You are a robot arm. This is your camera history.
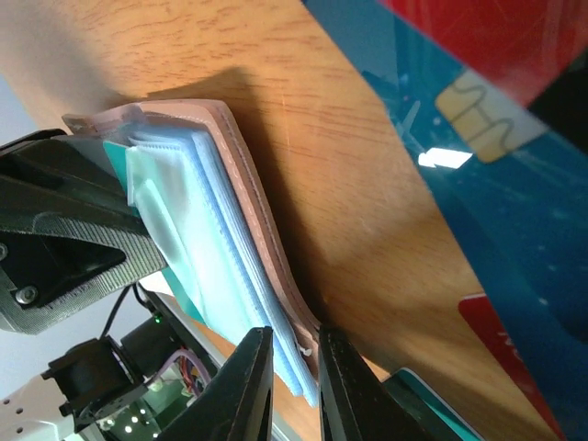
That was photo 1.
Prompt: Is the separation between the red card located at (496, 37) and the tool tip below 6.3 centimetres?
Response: Nope

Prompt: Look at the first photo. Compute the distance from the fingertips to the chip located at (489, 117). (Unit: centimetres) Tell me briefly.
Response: 8 centimetres from the fingertips.

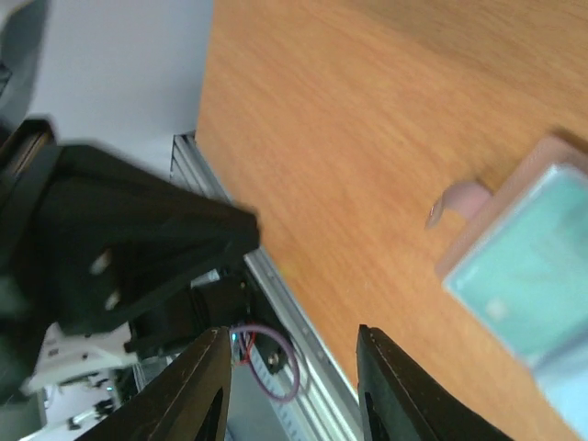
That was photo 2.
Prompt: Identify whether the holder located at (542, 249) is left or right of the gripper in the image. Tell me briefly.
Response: Going by the photo, right.

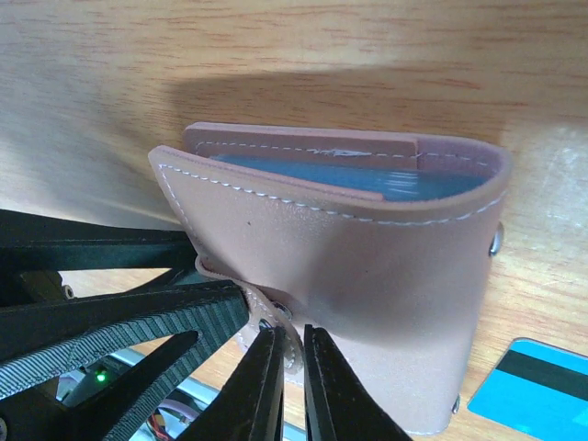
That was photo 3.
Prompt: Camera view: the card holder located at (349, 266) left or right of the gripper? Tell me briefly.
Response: Right, as far as I can tell.

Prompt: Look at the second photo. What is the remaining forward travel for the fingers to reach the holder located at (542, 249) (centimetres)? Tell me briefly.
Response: The holder located at (542, 249): 8 centimetres.

